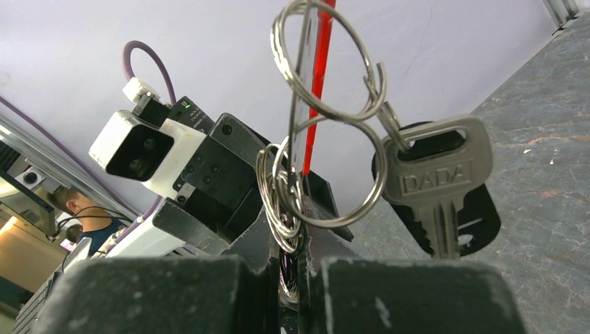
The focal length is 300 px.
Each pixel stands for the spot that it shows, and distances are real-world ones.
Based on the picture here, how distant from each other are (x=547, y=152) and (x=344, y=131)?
374 mm

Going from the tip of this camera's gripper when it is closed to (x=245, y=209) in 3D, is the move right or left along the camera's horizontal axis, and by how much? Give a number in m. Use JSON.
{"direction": "left", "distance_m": 0.035}

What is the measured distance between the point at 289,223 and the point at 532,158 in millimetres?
511

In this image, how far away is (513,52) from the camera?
0.68 m

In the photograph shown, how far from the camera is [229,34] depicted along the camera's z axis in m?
0.61

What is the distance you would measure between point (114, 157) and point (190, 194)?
2.23 inches

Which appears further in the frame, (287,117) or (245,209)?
(287,117)

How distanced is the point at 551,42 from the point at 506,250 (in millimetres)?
480

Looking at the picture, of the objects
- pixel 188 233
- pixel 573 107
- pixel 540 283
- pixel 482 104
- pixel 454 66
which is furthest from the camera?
pixel 454 66

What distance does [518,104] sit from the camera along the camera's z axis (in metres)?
0.55

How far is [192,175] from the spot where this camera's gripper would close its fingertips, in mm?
104

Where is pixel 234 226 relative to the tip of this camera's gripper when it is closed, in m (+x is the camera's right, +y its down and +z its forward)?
(-0.044, 0.028, 0.081)

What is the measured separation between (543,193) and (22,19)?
926 mm

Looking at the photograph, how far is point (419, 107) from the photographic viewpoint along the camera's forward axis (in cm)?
70.7

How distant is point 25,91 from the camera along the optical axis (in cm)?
61.1

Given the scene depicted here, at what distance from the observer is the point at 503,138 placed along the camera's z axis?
0.53 m

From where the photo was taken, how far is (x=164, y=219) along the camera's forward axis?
0.21 metres

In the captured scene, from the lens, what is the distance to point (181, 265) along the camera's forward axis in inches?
1.33

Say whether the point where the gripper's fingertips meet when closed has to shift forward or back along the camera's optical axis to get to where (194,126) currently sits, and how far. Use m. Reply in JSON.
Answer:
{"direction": "forward", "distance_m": 0.134}

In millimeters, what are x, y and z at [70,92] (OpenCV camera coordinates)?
(-464, -156, 620)

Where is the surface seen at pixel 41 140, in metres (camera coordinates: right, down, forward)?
(-0.545, -0.060, 0.644)

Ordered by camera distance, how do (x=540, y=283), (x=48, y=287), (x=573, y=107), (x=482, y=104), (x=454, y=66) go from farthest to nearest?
(x=454, y=66) → (x=482, y=104) → (x=48, y=287) → (x=573, y=107) → (x=540, y=283)

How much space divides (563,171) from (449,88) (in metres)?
0.35

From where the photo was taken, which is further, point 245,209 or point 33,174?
point 33,174

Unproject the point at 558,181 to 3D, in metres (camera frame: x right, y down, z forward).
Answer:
(0.358, 0.019, 0.402)

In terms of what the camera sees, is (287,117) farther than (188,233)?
Yes

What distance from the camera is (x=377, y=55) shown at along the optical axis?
0.66m
